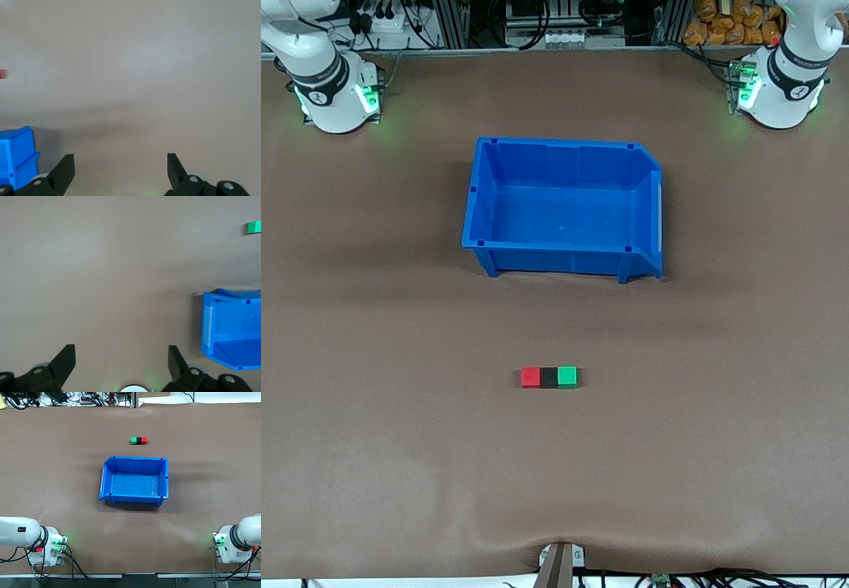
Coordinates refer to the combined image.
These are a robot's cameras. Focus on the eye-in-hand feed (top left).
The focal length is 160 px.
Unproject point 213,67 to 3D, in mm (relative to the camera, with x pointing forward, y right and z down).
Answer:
(609, 320, -119)

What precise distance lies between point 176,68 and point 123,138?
1.160ft

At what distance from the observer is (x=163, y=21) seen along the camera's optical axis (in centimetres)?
58.9

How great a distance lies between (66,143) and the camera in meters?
0.664

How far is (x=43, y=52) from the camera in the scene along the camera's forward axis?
61.4 cm

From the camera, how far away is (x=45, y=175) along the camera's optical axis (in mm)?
121

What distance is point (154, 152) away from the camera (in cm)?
66.2

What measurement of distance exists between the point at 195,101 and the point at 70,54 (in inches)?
20.75

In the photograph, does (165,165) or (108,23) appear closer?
(108,23)

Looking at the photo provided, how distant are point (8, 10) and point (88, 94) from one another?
17.08 inches

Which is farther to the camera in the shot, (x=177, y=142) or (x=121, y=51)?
(x=177, y=142)

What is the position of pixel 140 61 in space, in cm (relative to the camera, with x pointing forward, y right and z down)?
(61.1, 3.5, -14.4)

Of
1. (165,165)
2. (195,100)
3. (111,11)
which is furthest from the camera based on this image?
(165,165)

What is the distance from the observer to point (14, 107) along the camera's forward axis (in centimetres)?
64.8

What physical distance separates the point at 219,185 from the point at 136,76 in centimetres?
54.2

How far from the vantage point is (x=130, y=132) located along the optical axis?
652 mm

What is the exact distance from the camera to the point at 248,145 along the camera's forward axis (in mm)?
649
